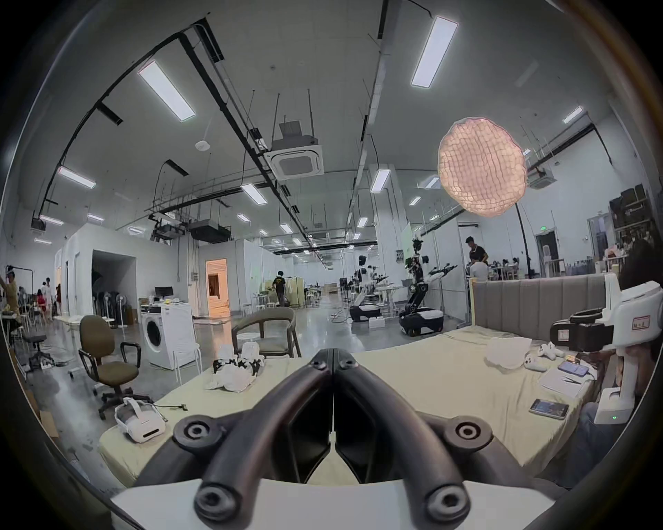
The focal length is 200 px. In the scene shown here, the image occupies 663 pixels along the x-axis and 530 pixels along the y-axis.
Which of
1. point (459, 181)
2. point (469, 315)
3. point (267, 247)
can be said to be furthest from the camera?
point (267, 247)

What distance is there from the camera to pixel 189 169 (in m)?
5.059

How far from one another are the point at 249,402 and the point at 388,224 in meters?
6.684

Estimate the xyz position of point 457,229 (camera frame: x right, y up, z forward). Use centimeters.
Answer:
(203.2, 58.1, 273.2)

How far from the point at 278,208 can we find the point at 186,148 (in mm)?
4532

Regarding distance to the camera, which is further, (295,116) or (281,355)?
(295,116)

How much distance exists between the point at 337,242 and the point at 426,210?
4797 millimetres

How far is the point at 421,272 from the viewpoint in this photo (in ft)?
9.423

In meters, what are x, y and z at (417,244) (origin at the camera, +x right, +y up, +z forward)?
(1.424, 0.353, 3.042)

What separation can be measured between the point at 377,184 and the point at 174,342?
17.741 ft

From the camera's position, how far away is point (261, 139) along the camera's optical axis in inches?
184.30

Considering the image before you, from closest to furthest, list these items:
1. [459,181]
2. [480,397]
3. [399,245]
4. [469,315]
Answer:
1. [480,397]
2. [459,181]
3. [469,315]
4. [399,245]

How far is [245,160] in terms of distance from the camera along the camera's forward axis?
5.305m

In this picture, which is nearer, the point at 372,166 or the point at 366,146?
the point at 366,146

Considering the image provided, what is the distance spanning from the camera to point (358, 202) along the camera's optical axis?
312.13 inches

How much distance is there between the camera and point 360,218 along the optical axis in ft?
25.561

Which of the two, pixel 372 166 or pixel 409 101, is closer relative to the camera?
pixel 409 101

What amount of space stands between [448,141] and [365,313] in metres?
3.678

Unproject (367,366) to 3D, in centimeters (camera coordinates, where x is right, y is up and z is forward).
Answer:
(19.9, -56.7, 99.0)

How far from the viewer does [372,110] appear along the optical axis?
3.032m

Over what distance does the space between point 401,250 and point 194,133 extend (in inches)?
286.58

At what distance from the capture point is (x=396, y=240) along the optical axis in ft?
21.071

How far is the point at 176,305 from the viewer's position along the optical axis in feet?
6.630
